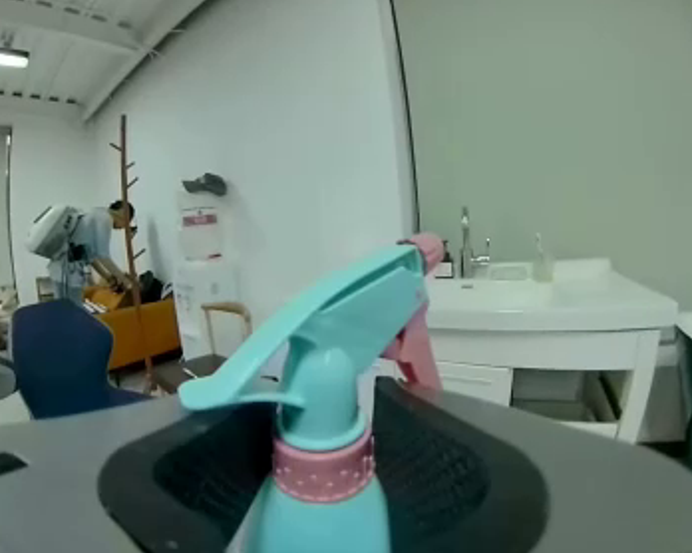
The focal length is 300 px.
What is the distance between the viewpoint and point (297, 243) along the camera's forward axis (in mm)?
1501

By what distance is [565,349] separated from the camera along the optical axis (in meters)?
0.596

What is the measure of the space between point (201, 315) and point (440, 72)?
64.99 inches

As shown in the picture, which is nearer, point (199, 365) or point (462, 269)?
point (462, 269)

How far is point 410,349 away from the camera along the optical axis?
11.3 cm

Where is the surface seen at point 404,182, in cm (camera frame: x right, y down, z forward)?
(25.6, -40.3, 123.6)

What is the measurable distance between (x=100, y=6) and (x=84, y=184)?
7.409ft

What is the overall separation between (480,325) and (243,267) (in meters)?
1.403

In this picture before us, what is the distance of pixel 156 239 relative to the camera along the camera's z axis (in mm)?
2219

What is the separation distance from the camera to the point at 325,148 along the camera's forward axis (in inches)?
52.06

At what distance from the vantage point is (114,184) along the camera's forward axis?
8.374 ft

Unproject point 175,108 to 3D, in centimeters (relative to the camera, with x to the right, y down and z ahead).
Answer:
(-129.0, -123.8, 184.6)

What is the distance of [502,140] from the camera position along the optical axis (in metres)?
1.089

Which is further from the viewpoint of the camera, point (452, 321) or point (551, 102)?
point (551, 102)

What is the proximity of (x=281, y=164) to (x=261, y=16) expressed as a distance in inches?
38.03

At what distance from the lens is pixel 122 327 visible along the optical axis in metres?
1.755

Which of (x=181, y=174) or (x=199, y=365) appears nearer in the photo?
(x=199, y=365)
